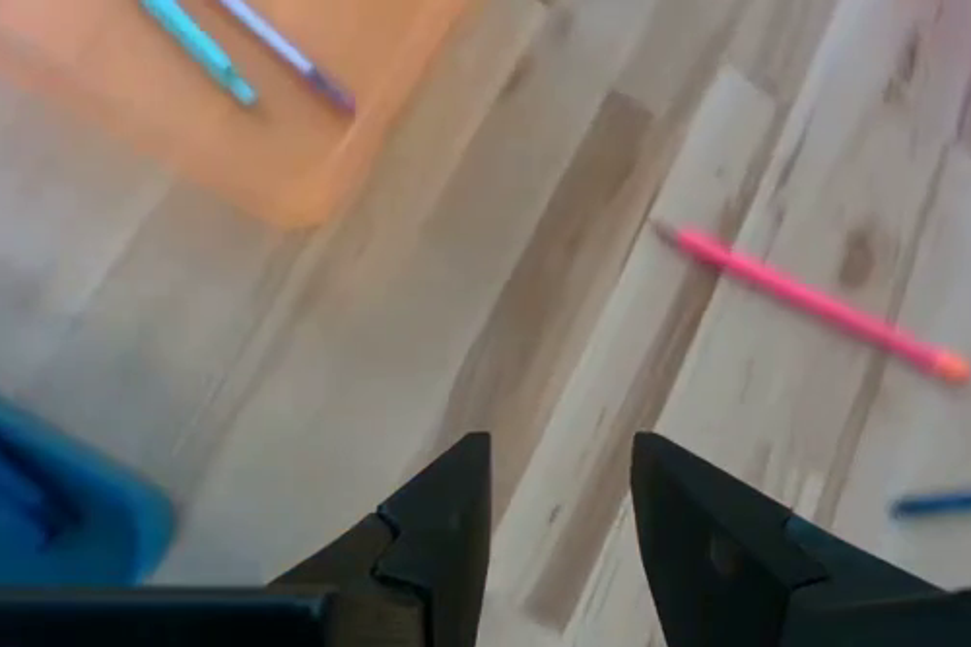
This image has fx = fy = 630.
fingertips → the purple pen at x=288, y=57: 0.229 meters
vertical end effector jog to the teal pen at x=193, y=37 in wrist frame: 0.089 meters up
tool tip to the teal pen at x=193, y=37 along axis: 0.177 meters
